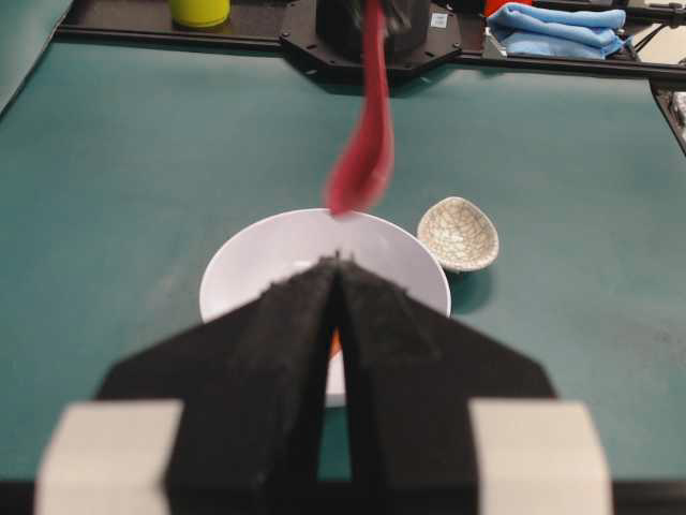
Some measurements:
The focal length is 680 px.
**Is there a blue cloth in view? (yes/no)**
Yes

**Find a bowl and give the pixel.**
(263, 259)

